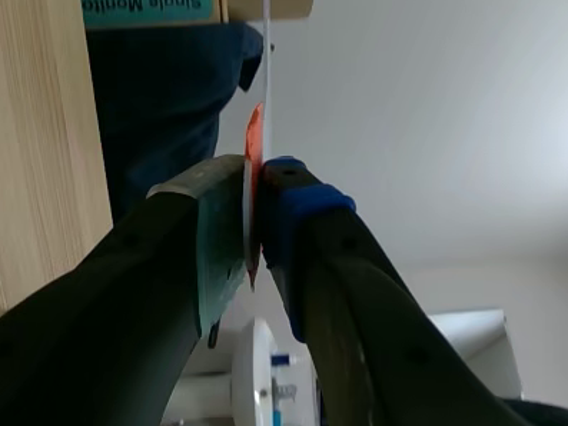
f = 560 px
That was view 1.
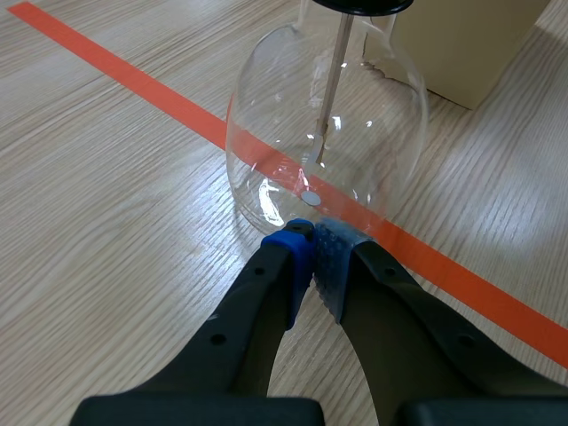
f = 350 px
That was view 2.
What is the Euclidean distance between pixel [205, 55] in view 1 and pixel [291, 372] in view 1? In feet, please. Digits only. 7.2
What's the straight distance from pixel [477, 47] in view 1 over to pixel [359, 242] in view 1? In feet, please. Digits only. 4.3
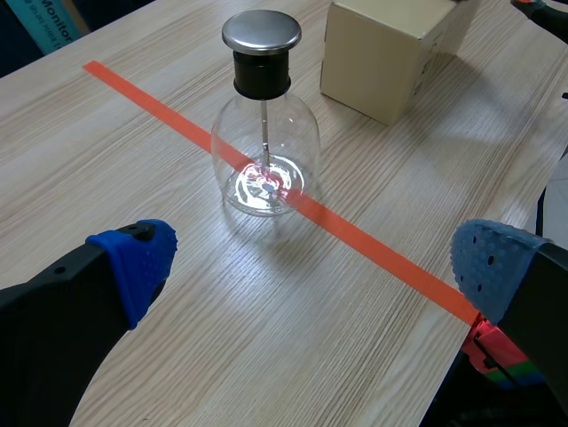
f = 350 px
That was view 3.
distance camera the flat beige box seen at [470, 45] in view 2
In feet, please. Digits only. 0.8
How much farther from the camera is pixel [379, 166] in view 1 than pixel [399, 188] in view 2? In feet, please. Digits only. 5.0
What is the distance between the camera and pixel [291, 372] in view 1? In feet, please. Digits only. 8.3
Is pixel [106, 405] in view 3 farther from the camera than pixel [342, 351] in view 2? yes
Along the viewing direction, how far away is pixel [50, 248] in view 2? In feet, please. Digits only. 0.6
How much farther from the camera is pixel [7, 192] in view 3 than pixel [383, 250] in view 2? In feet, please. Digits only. 0.8
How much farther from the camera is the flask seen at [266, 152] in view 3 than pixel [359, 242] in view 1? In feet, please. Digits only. 0.6
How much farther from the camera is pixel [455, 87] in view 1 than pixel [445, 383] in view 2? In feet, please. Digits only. 4.3
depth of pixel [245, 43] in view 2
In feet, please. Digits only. 0.9
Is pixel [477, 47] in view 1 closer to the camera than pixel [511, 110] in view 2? no
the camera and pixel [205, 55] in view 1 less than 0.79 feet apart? no
